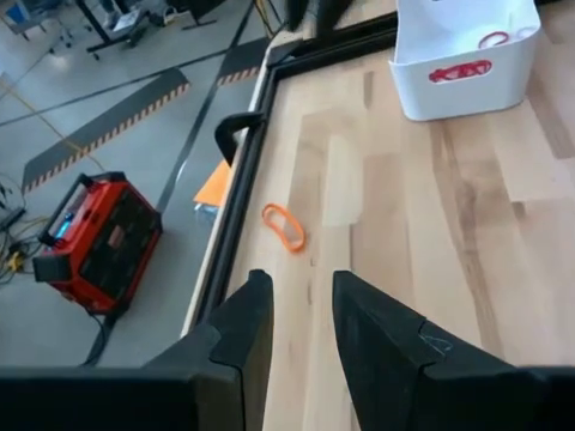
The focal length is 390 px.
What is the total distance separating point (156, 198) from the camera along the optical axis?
2.068 m

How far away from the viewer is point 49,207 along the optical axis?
2.434 metres

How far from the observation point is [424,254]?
35.1cm

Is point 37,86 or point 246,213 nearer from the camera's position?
point 246,213

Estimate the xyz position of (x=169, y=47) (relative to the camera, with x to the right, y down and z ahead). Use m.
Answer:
(-1.096, -1.559, 3.542)

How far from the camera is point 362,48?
0.594m

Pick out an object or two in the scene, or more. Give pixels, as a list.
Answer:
- far-edge orange band (284,228)

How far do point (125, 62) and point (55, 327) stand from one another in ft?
9.510

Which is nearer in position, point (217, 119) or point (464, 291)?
point (464, 291)

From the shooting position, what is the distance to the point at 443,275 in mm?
332

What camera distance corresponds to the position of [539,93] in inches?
16.73

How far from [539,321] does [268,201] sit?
289 mm

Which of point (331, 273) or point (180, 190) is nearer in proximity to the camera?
point (331, 273)

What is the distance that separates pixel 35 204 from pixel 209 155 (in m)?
1.356

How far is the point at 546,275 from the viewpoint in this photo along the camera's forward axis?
30.3 cm

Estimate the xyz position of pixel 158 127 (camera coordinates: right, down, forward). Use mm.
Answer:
(-875, -596, 2590)

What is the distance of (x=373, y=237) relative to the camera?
0.381 meters

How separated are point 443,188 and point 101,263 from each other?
4.679 feet
